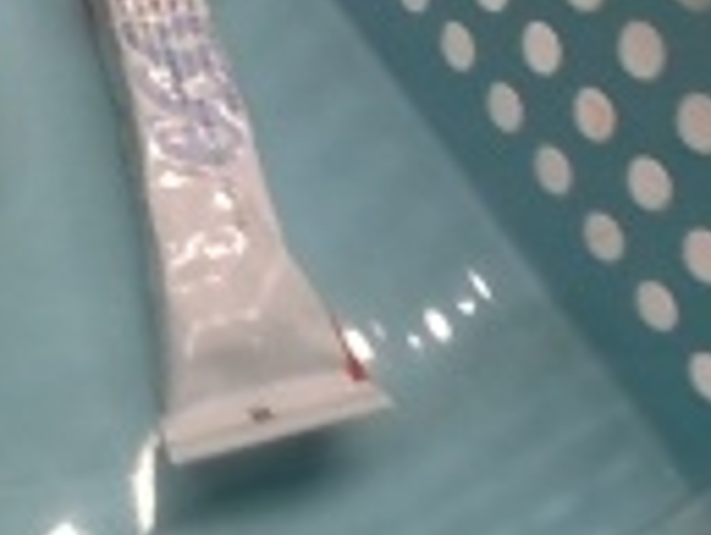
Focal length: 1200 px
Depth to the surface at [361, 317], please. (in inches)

8.4 in from the camera.

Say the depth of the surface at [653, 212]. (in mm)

About 198 mm from the camera.

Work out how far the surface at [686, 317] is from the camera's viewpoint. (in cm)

19.9 cm.

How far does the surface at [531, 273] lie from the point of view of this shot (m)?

About 0.225 m.

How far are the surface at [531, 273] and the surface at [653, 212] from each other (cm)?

approx 3.3 cm

